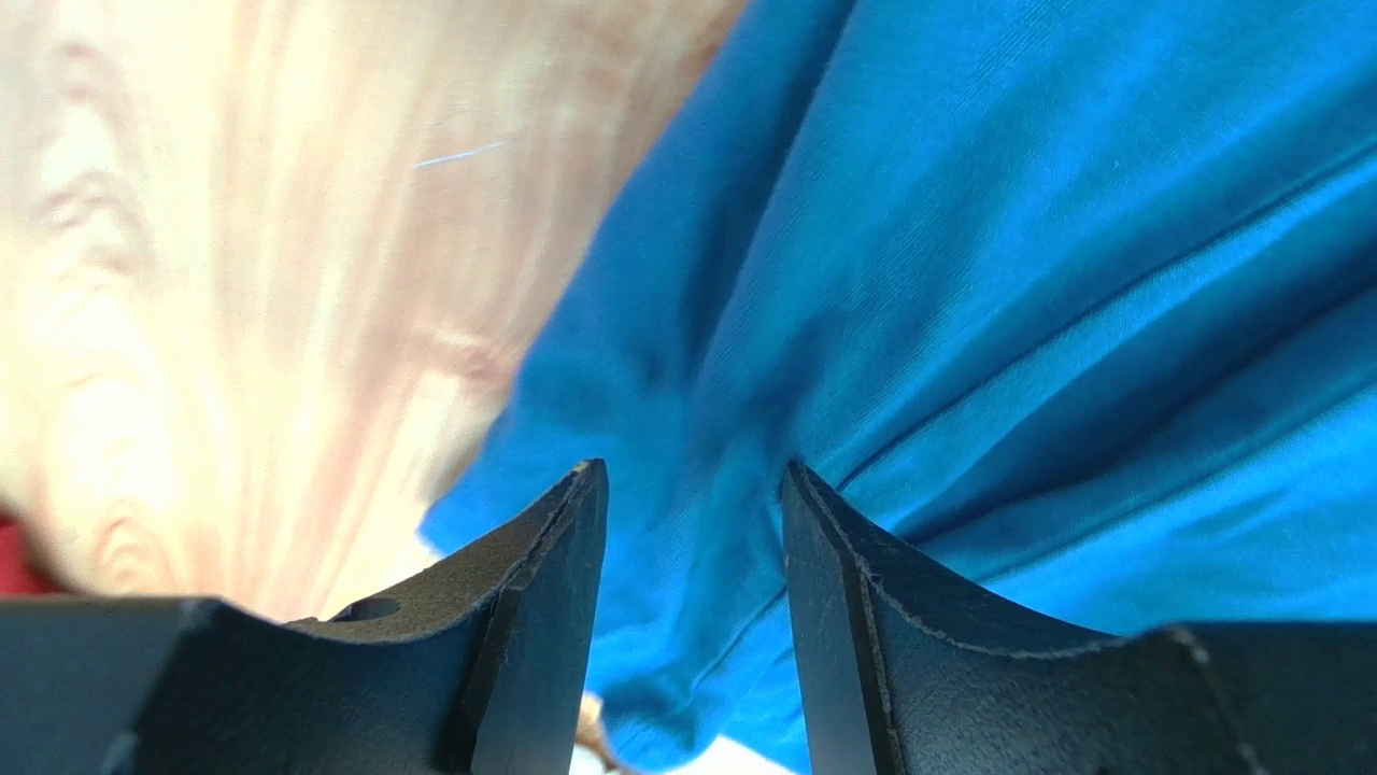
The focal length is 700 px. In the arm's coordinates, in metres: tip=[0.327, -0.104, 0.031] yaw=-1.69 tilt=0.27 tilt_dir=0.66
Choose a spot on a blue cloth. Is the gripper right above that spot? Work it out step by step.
Blue cloth: pixel (977, 276)
Going straight down, the gripper lands at: (707, 438)
Gap right in the picture ≈ 0.049 m
Gap up in the picture ≈ 0.046 m
Picture right, in the arm's axes = (cos(yaw), sin(yaw)) = (cos(-1.69), sin(-1.69)) = (-0.119, -0.993)
Picture up, in the arm's axes = (-sin(yaw), cos(yaw)) = (0.993, -0.119)
Move = gap right × picture right + gap up × picture up = 0.049 × (-0.119, -0.993) + 0.046 × (0.993, -0.119) = (0.040, -0.054) m
Goal = tip + move = (0.327, -0.104) + (0.040, -0.054) = (0.367, -0.158) m
Length of the move = √(0.040² + (-0.054)²) = 0.067 m
Lined up (within 0.02 m)? 0.067 ≥ 0.02, so no
